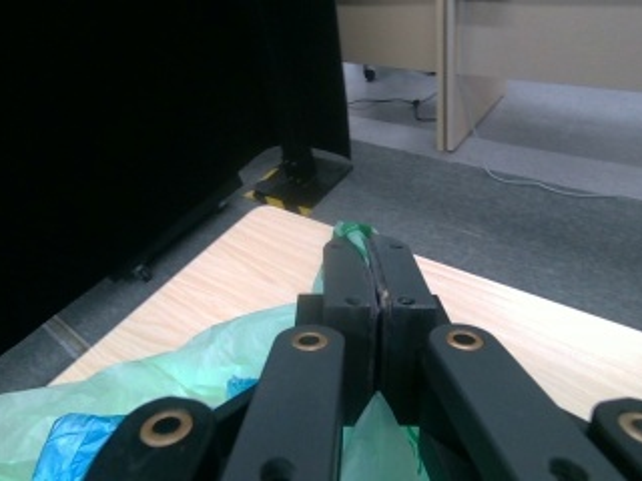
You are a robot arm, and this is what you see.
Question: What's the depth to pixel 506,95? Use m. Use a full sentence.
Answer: The camera is separated from pixel 506,95 by 2.02 m.

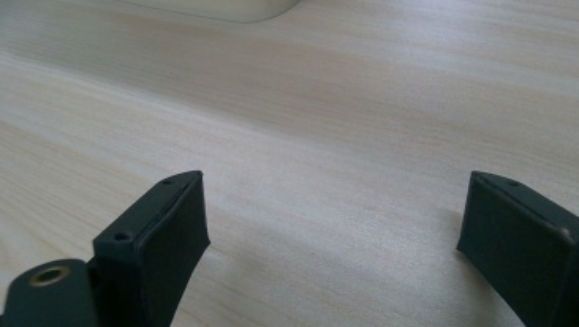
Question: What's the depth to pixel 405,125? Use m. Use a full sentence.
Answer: The camera is separated from pixel 405,125 by 0.13 m.

